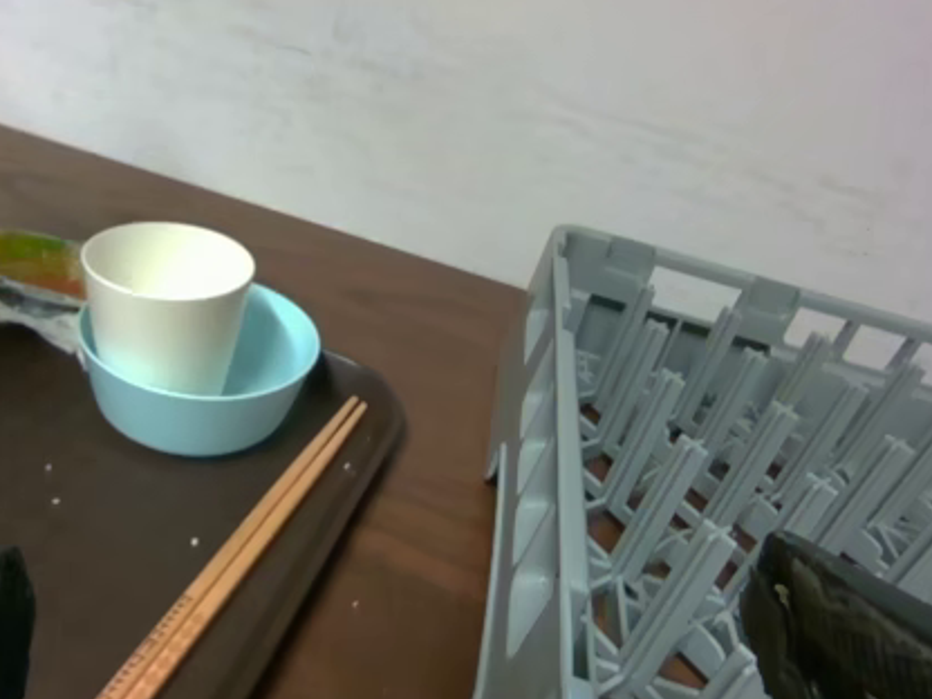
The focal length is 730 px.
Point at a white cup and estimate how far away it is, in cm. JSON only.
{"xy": [166, 269], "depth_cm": 34.8}
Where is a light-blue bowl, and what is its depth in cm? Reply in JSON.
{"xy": [182, 424], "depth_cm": 32.9}
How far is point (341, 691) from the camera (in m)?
0.26
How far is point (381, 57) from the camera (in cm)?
57.3
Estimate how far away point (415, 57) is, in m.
0.57
